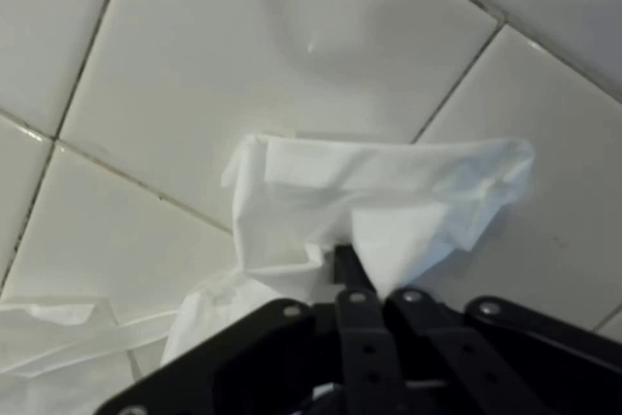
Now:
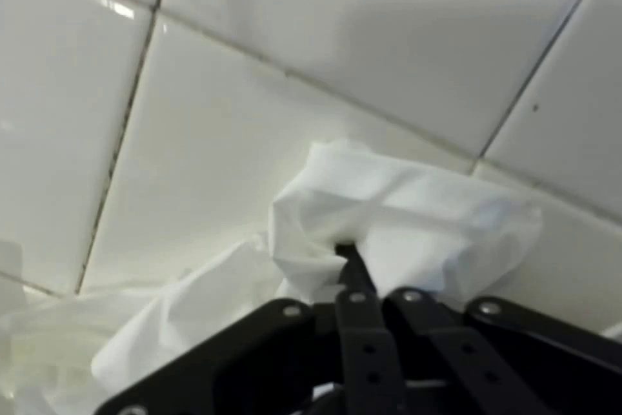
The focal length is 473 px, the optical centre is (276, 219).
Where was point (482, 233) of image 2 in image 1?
hidden
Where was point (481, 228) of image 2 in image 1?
hidden
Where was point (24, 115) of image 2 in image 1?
out of view
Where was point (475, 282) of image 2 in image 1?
hidden
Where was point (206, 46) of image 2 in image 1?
[93, 163]
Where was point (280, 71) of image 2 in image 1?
[152, 189]
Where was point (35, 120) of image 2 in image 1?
out of view
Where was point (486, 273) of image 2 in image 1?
hidden
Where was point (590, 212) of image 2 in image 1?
hidden
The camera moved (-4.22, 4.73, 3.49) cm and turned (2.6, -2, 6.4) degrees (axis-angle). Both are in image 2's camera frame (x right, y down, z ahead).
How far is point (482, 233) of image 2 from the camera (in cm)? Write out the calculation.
In image 1: hidden, so can't triangulate
Depth by eye ≈ 15.3 cm
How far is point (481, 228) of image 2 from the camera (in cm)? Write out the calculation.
In image 1: hidden, so can't triangulate
Depth by eye ≈ 15.2 cm
